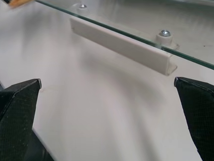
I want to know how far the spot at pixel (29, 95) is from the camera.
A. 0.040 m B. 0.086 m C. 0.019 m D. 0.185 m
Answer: B.
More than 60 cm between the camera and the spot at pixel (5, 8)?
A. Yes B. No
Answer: B.
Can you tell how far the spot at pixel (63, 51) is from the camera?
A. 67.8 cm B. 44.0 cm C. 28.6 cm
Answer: C.
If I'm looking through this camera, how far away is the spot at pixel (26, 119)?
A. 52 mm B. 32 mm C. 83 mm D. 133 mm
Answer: C.
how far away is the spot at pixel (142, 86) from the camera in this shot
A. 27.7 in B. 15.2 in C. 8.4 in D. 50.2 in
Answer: C.
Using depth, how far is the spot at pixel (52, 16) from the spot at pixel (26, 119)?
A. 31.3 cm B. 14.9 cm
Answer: A.
